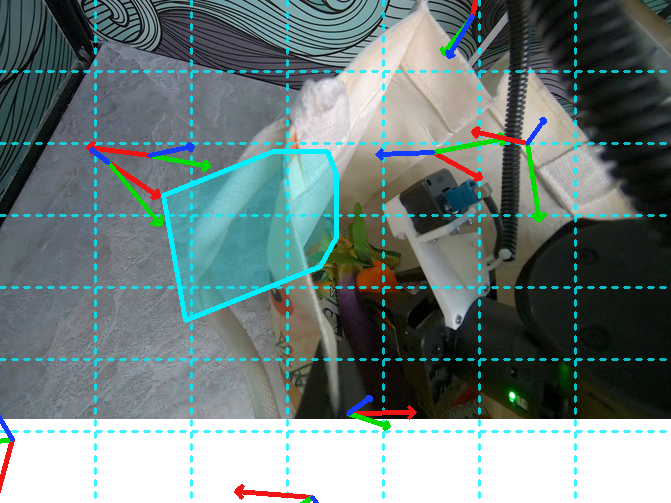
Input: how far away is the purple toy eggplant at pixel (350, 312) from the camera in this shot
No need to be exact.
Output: Looks like 10 inches.
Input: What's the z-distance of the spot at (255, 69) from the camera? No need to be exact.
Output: About 20 inches from the camera.
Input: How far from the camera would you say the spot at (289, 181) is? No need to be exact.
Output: Roughly 3 inches.
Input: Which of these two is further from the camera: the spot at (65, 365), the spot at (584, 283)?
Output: I'd go with the spot at (65, 365).
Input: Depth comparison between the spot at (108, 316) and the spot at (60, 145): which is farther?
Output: The spot at (60, 145), by depth.
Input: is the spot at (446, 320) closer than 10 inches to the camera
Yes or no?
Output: Yes.
